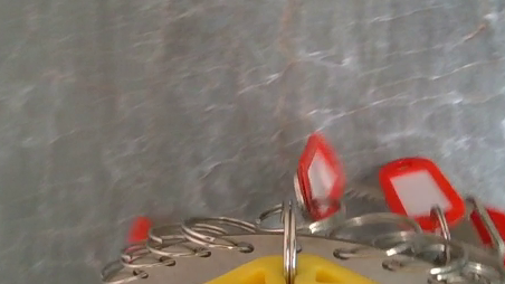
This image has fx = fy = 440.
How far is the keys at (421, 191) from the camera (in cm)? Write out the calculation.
Physical size ~ 2.4 cm
Edge pixels: (396, 212), (444, 174)
Apparent size = sqrt((444 - 396)**2 + (212 - 174)**2) = 61 px
Depth = focal length * physical size / apparent size = 440 * 2.4 / 61 = 17.3 cm
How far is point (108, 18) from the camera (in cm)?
20.2
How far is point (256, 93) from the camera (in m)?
0.189
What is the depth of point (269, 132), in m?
0.188
